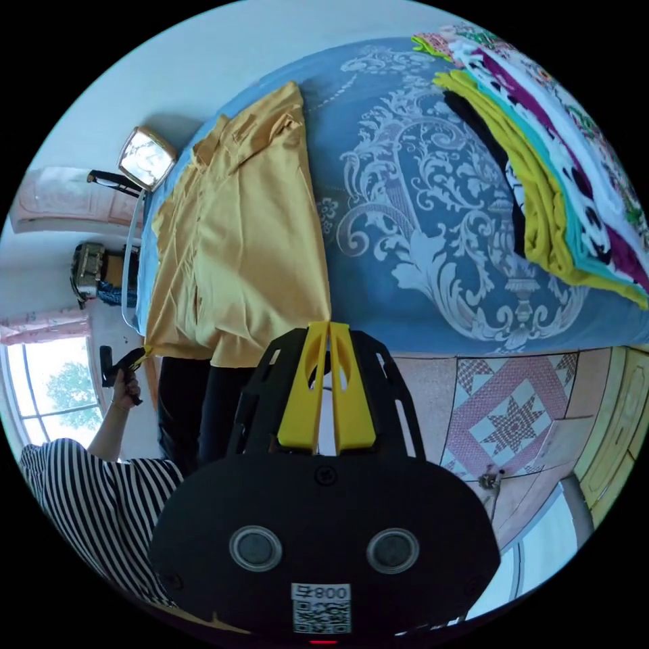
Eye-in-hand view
distance from camera to the surface at [412, 311] (cm): 16
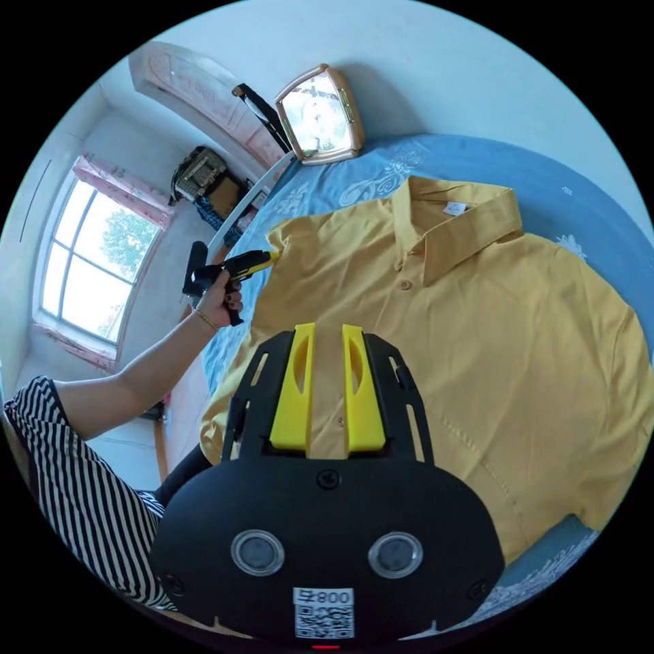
distance from camera to the surface at [177, 215] (cm): 152
